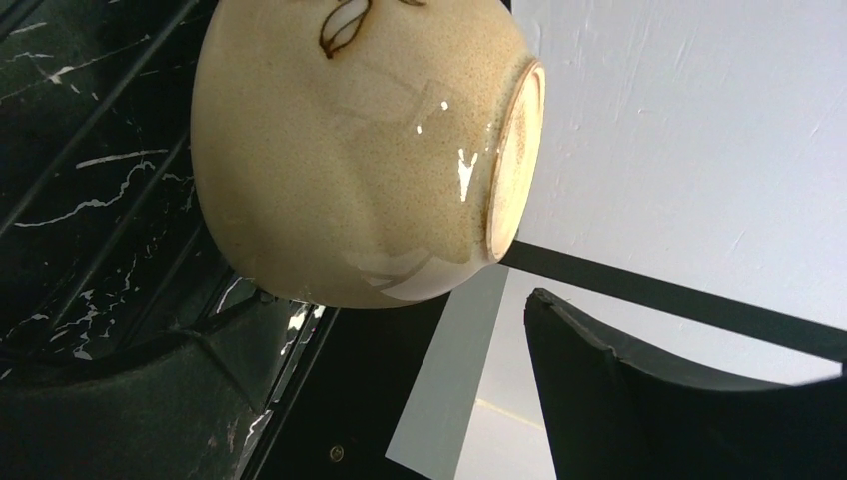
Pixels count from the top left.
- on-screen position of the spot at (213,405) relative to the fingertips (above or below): below
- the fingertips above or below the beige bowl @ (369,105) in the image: below
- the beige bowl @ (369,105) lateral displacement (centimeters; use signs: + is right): -0.3
